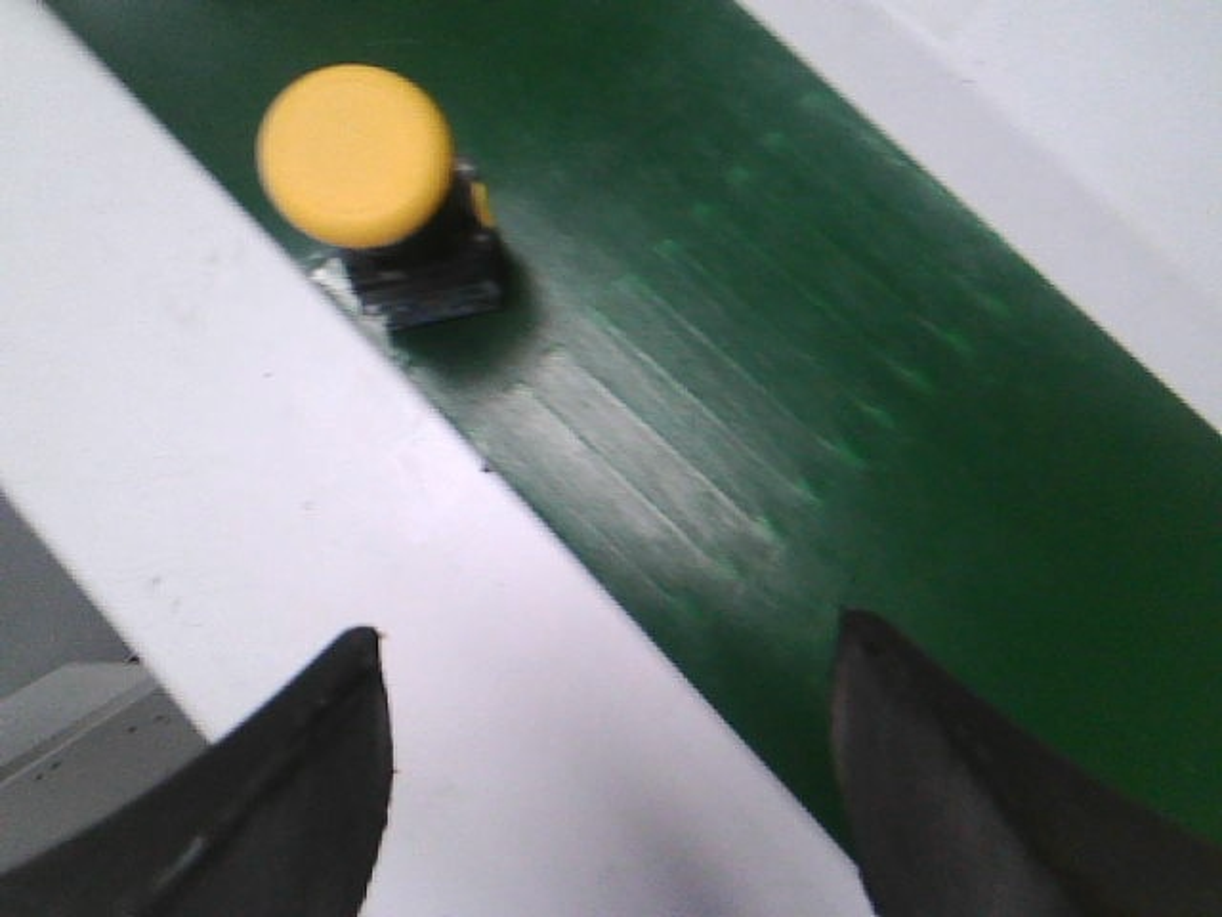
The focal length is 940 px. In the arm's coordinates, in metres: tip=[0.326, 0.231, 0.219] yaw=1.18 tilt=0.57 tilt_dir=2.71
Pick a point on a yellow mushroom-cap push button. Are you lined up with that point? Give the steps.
Yellow mushroom-cap push button: pixel (363, 170)
Spot straight below the gripper: (611, 658)
Gap right in the picture ~ -0.041 m
Gap up in the picture ~ 0.083 m
Picture right, in the arm's axes = (cos(yaw), sin(yaw)) = (cos(1.18), sin(1.18)) = (0.381, 0.925)
Picture up, in the arm's axes = (-sin(yaw), cos(yaw)) = (-0.925, 0.381)
Move = gap right * picture right + gap up * picture up = -0.041 * (0.381, 0.925) + 0.083 * (-0.925, 0.381) = (-0.092, -0.006) m
New position = tip + move = (0.326, 0.231) + (-0.092, -0.006) = (0.234, 0.225) m
Length of the move = sqrt((-0.092)**2 + (-0.006)**2) = 0.092 m
Lined up (within 0.02 m)? 0.092 >= 0.02, so no
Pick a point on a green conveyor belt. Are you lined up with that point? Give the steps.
Green conveyor belt: pixel (774, 383)
Spot straight below the gripper: (611, 658)
Gap right in the picture ~ 0.045 m
Gap up in the picture ~ 0.074 m
Picture right, in the arm's axes = (cos(yaw), sin(yaw)) = (cos(1.18), sin(1.18)) = (0.381, 0.925)
Picture up, in the arm's axes = (-sin(yaw), cos(yaw)) = (-0.925, 0.381)
Move = gap right * picture right + gap up * picture up = 0.045 * (0.381, 0.925) + 0.074 * (-0.925, 0.381) = (-0.051, 0.070) m
New position = tip + move = (0.326, 0.231) + (-0.051, 0.070) = (0.275, 0.301) m
Length of the move = sqrt((-0.051)**2 + 0.070**2) = 0.087 m
Lined up (within 0.02 m)? 0.087 >= 0.02, so no
